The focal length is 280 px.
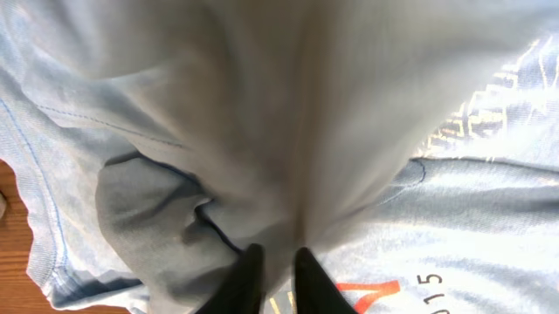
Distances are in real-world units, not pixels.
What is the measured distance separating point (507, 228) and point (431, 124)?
0.077 m

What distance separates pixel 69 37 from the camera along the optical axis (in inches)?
4.78

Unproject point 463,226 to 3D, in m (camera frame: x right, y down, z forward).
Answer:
(0.094, 0.036, 0.145)

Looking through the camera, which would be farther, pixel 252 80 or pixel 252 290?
pixel 252 80

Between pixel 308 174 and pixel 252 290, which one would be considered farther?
pixel 308 174

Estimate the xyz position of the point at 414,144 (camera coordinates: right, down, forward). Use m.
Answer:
(0.059, -0.006, 0.124)

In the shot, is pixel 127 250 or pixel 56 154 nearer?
pixel 127 250

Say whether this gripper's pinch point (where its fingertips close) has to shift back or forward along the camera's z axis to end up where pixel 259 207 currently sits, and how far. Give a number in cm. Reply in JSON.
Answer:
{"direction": "forward", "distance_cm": 5.5}

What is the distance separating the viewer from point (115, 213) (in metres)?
0.138

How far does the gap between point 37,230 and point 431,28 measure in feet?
0.853

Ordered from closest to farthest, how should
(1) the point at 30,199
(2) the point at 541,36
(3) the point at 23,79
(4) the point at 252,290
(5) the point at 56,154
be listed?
(4) the point at 252,290
(2) the point at 541,36
(3) the point at 23,79
(5) the point at 56,154
(1) the point at 30,199

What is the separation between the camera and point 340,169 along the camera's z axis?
0.420 ft

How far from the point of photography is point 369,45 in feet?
0.348

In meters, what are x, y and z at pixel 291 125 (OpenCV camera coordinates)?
(0.005, -0.015, 0.128)

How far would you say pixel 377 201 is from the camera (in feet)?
0.451

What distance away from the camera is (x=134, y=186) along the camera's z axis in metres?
0.142

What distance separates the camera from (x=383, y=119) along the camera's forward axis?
0.384 ft

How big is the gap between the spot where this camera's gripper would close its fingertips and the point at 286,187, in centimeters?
5.1

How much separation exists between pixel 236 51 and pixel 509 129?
0.120 m

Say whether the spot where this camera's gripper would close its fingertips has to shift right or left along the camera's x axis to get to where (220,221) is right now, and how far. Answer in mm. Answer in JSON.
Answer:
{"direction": "left", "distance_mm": 31}

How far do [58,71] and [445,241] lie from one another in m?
0.214

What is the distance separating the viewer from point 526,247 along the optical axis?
0.150 metres

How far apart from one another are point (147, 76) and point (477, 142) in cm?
14.9

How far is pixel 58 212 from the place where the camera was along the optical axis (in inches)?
7.20

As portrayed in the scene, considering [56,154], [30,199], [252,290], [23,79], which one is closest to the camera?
[252,290]

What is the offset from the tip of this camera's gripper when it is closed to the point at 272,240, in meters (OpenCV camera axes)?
(-0.003, 0.010, 0.056)
